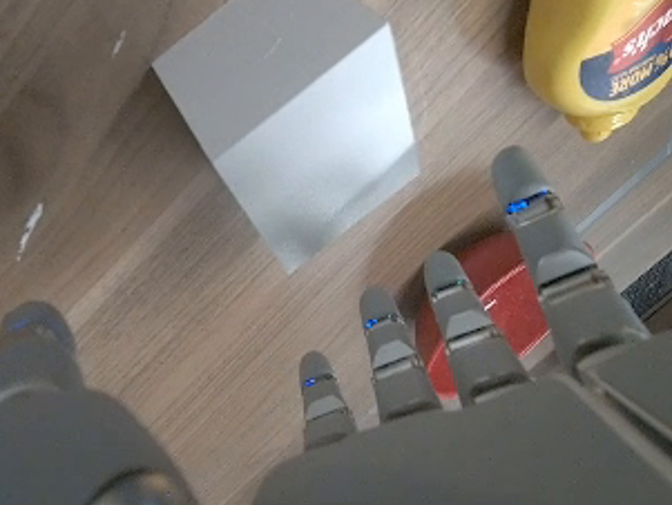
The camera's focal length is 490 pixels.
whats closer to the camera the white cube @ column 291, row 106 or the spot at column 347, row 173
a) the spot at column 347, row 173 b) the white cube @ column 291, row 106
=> b) the white cube @ column 291, row 106
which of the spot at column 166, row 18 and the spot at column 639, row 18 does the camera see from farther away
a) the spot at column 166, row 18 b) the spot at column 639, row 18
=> b) the spot at column 639, row 18
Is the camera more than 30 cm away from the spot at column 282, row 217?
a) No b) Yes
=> a) No
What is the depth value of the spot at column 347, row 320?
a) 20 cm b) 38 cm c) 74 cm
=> b) 38 cm
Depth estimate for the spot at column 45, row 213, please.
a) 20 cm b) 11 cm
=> a) 20 cm
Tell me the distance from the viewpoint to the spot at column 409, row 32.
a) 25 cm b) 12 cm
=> a) 25 cm
